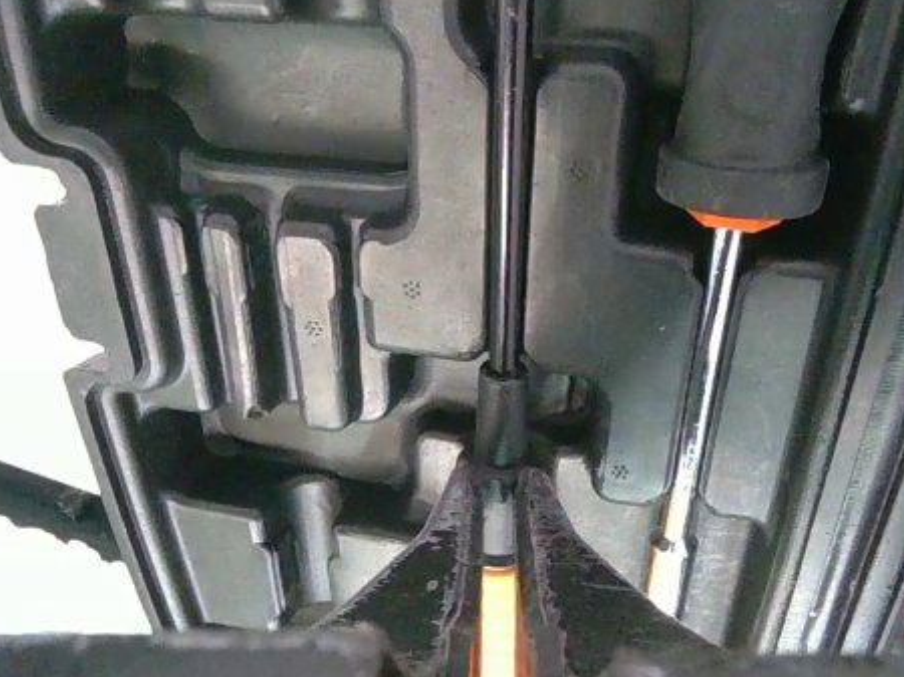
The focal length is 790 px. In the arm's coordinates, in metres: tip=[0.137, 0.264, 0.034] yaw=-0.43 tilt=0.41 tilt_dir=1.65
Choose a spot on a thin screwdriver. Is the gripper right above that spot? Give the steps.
Thin screwdriver: pixel (507, 209)
Where the gripper would land: (500, 480)
Offset right in the picture ≈ 0.001 m
Offset up in the picture ≈ 0.052 m
Picture right, in the arm's axes = (cos(yaw), sin(yaw)) = (cos(-0.43), sin(-0.43)) = (0.909, -0.417)
Picture up, in the arm's axes = (-sin(yaw), cos(yaw)) = (0.417, 0.909)
Move = offset right * picture right + offset up * picture up = 0.001 * (0.909, -0.417) + 0.052 * (0.417, 0.909) = (0.023, 0.047) m
Target = tip + move = (0.137, 0.264) + (0.023, 0.047) = (0.160, 0.311) m
Length of the move = sqrt(0.023^2 + 0.047^2) = 0.052 m
Lined up (within 0.02 m)? 0.052 >= 0.02, so no
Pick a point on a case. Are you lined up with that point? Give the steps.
Case: pixel (264, 131)
Where the gripper would land: (500, 480)
Offset right in the picture ≈ -0.049 m
Offset up in the picture ≈ 0.058 m
Picture right, in the arm's axes = (cos(yaw), sin(yaw)) = (cos(-0.43), sin(-0.43)) = (0.909, -0.417)
Picture up, in the arm's axes = (-sin(yaw), cos(yaw)) = (0.417, 0.909)
Move = offset right * picture right + offset up * picture up = -0.049 * (0.909, -0.417) + 0.058 * (0.417, 0.909) = (-0.020, 0.073) m
Target = tip + move = (0.137, 0.264) + (-0.020, 0.073) = (0.117, 0.337) m
Length of the move = sqrt((-0.020)^2 + 0.073^2) = 0.076 m
Lined up (within 0.02 m)? 0.076 >= 0.02, so no
